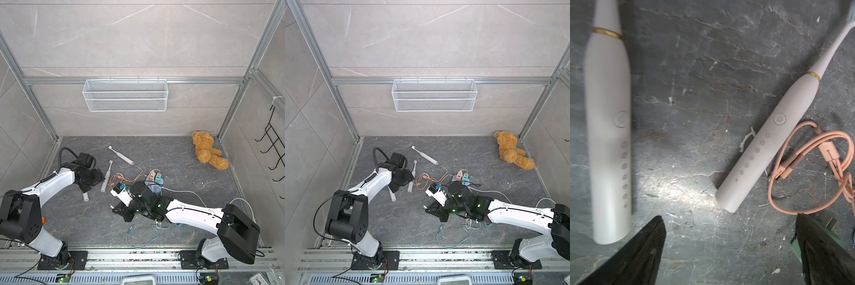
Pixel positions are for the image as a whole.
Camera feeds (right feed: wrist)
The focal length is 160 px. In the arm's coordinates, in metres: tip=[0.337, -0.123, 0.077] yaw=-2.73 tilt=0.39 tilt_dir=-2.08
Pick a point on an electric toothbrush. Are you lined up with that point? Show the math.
Electric toothbrush: pixel (769, 143)
Spot straight below the gripper: (711, 176)
Gap right in the picture ≈ 0.047 m
Gap up in the picture ≈ 0.033 m
Picture right, in the arm's axes = (cos(yaw), sin(yaw)) = (cos(-2.73), sin(-2.73)) = (-0.916, -0.400)
Picture up, in the arm's axes = (-sin(yaw), cos(yaw)) = (0.400, -0.916)
Move = gap right × picture right + gap up × picture up = 0.047 × (-0.916, -0.400) + 0.033 × (0.400, -0.916) = (-0.030, -0.049) m
Target = tip + move = (0.337, -0.123) + (-0.030, -0.049) = (0.307, -0.172) m
Distance to move = √((-0.030)² + (-0.049)²) = 0.057 m
Lined up (within 0.02 m)? 0.057 ≥ 0.02, so no
